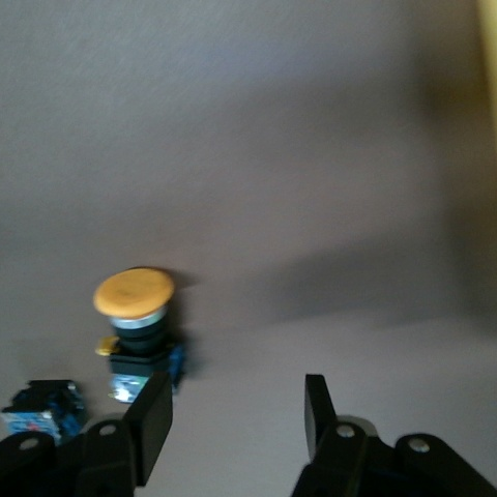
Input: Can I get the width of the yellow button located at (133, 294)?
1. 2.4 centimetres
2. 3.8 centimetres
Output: 2
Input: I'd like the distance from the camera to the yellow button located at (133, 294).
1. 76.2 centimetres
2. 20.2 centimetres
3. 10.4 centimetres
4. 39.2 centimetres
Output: 2
